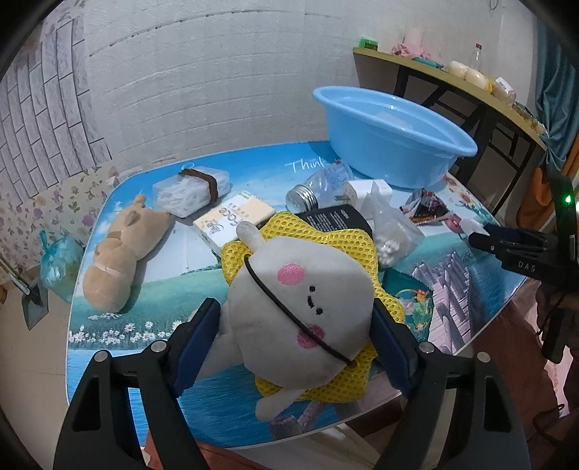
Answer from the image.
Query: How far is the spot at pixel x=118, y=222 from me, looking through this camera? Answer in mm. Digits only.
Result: 150
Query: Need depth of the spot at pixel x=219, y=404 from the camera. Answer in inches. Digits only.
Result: 4.3
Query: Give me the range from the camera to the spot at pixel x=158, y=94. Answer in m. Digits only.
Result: 0.475
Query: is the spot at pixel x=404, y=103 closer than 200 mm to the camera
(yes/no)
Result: no
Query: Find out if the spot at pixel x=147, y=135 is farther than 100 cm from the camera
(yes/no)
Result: no
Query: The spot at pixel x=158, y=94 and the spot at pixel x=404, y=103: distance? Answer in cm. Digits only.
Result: 66.4
